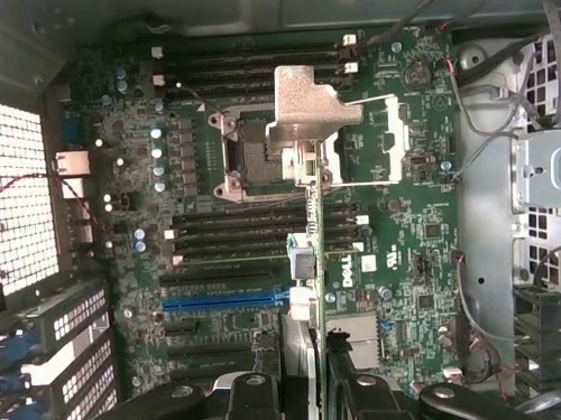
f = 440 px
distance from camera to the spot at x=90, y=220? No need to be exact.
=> ~34cm
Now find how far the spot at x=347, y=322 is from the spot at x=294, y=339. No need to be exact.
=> ~22cm
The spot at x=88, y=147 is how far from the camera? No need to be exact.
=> ~34cm
